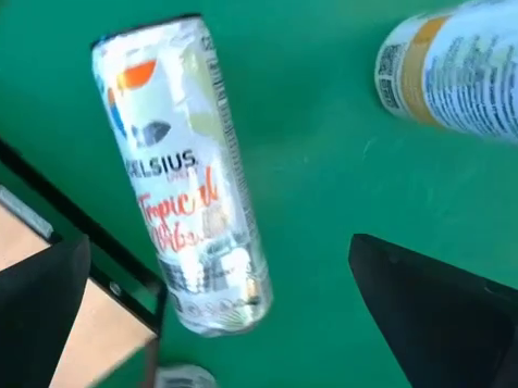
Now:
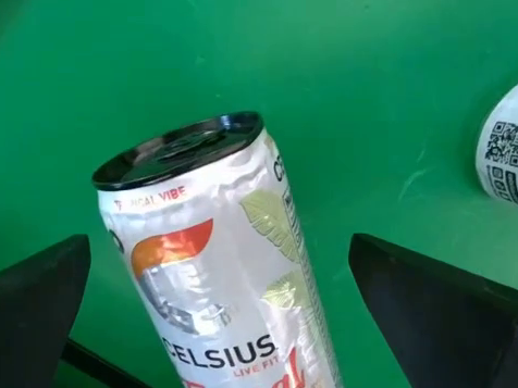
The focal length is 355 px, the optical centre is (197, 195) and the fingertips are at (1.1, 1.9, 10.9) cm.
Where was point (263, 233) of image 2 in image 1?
[190, 76]
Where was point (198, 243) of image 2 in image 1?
[146, 76]
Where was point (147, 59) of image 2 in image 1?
out of view
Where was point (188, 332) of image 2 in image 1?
[139, 145]
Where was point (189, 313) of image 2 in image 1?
[139, 129]
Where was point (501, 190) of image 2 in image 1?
[387, 98]
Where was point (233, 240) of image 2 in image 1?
[169, 76]
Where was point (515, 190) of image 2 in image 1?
[392, 95]
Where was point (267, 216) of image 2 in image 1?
[193, 66]
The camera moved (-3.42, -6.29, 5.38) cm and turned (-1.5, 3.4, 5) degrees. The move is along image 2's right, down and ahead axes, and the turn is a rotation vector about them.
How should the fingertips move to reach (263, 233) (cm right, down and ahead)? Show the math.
Match in image 1: (190, 76)
Lens distortion: small
Corrected for the turn = (190, 76) rotated by (1.5, -3.4, -5) degrees = (158, 67)
Shift in y = 67 − 233 = -166 px
Pixels from centre = 67 − 195 = -128 px
Depth = (focal length × move down − pixels from centre × move ahead) / shift = (355 × (-6.29) − (-128) × 5.38) / (-166) = (-2232.95 − (-688.64)) / (-166) = -1544.31 / (-166) = 9.3 cm
Right of the camera = (x − centre x) × depth / focal length = (263 − 197) × 9.3 / 355 = 1.7 cm
Down from the camera = (y − centre y) × depth / focal length = (233 − 195) × 9.3 / 355 = 1.0 cm
From the fingertips = (right, down, depth) − fingertips = (1.7, 1.0, 9.3) − (1.1, 1.9, 10.9) = (0.6, -0.9, -1.6) cm
Between the fingers? maybe
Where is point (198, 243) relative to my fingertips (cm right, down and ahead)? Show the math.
Match in image 1: (146, 76)
Lens distortion: small
Corrected for the turn = (146, 76) rotated by (1.5, -3.4, -5) degrees = (113, 70)
Shift in y = 70 − 243 = -173 px
Pixels from centre = 70 − 195 = -125 px
Depth = (focal length × move down − pixels from centre × move ahead) / shift = (355 × (-6.29) − (-125) × 5.38) / (-173) = (-2232.95 − (-672.5)) / (-173) = -1560.45 / (-173) = 9.0 cm
Right of the camera = (x − centre x) × depth / focal length = (198 − 197) × 9.0 / 355 = 0.0 cm
Down from the camera = (y − centre y) × depth / focal length = (243 − 195) × 9.0 / 355 = 1.2 cm
From the fingertips = (right, down, depth) − fingertips = (0.0, 1.2, 9.0) − (1.1, 1.9, 10.9) = (-1.1, -0.7, -1.9) cm
Between the fingers? maybe
